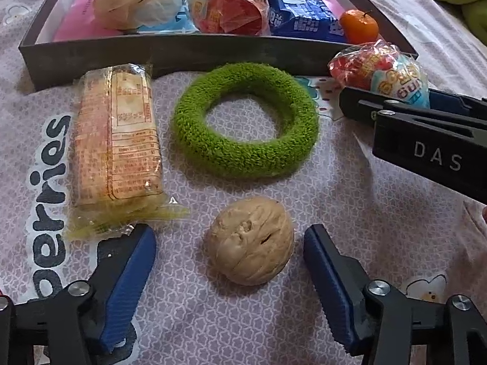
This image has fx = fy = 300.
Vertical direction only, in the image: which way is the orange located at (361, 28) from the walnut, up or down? up
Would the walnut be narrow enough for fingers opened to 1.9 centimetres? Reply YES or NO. NO
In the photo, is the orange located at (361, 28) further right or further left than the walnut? right
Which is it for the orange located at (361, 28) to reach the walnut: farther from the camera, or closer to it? closer
